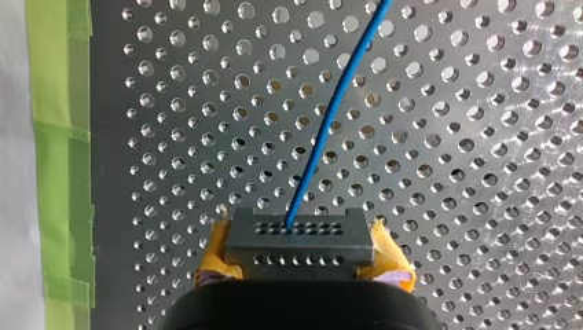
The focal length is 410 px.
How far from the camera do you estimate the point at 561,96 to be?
0.236 meters

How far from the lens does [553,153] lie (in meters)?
0.250

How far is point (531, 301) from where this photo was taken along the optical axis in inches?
11.49

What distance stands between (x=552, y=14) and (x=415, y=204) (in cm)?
13.0

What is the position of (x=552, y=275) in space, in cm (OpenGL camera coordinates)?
(17.6, -6.7, -28.3)

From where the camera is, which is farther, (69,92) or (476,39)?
(69,92)

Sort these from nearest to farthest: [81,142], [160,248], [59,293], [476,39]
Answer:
[476,39] → [81,142] → [160,248] → [59,293]

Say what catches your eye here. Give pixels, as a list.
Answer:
- grey connector (299, 234)

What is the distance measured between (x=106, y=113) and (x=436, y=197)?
0.221m

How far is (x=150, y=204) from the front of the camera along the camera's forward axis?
293 mm

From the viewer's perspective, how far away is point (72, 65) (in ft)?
0.850

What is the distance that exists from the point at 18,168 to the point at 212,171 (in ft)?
0.467

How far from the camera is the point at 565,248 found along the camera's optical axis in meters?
0.274

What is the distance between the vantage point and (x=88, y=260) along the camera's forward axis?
0.319 meters

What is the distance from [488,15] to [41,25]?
0.259 m

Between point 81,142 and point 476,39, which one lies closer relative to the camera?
point 476,39

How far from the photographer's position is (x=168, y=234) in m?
0.301

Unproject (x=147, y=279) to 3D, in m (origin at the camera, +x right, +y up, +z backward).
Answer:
(-0.112, -0.080, -0.321)
